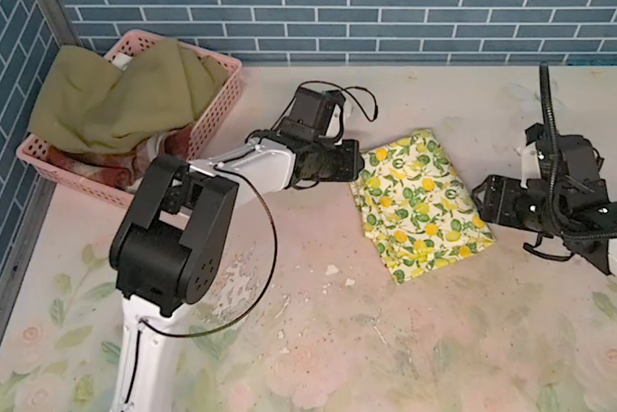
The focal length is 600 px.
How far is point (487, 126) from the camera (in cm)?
114.1
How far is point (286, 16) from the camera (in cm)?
118.7
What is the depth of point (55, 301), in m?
0.916
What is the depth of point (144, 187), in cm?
60.0
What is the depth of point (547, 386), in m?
0.839
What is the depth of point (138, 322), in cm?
59.6
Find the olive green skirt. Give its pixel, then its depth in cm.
(83, 101), 108.8 cm
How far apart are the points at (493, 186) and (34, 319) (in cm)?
70.9
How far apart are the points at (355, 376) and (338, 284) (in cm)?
13.9
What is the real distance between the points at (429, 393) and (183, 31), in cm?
80.3
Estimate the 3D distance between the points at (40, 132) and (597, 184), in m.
0.877
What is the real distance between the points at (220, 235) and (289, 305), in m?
0.359
